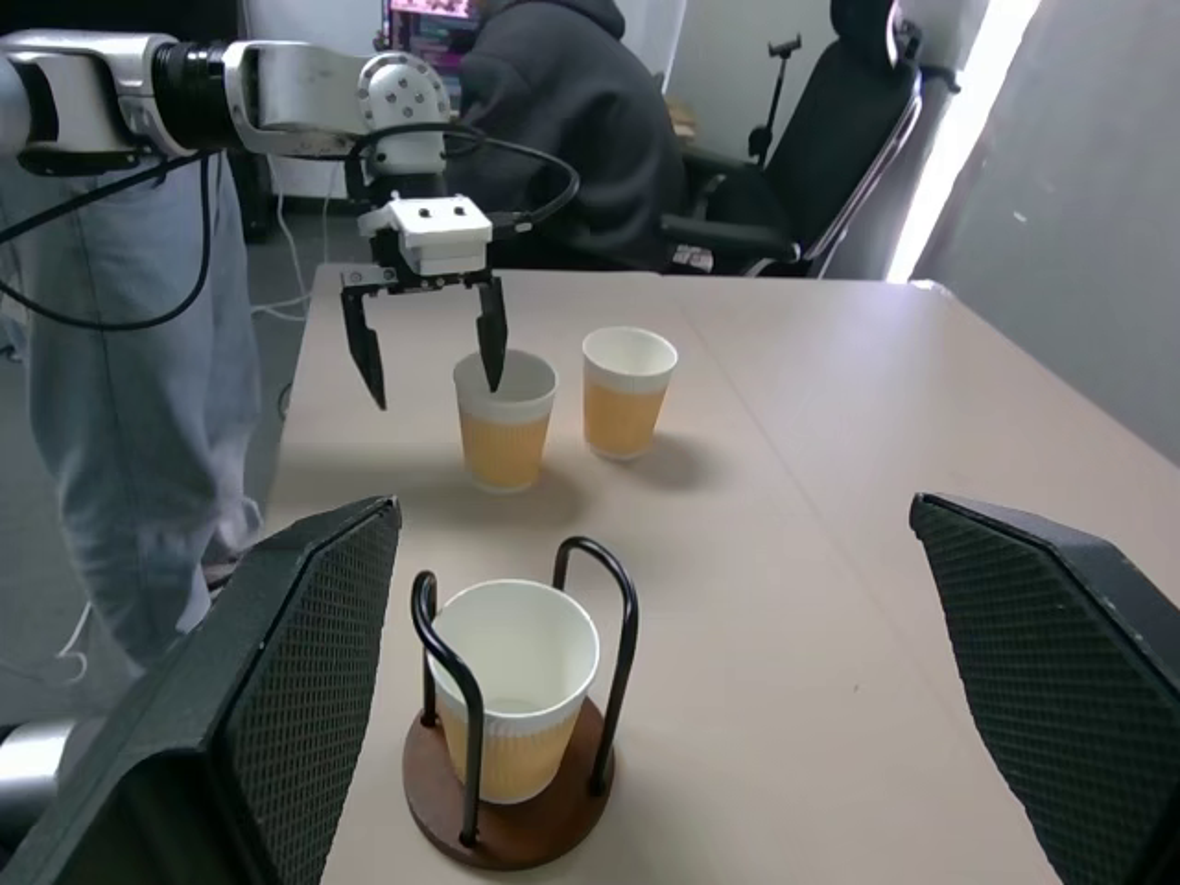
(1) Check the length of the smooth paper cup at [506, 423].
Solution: Somewhere around 3.4 inches.
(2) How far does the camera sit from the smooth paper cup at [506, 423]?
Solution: Somewhere near 18.8 inches.
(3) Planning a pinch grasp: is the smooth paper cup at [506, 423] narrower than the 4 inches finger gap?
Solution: Yes
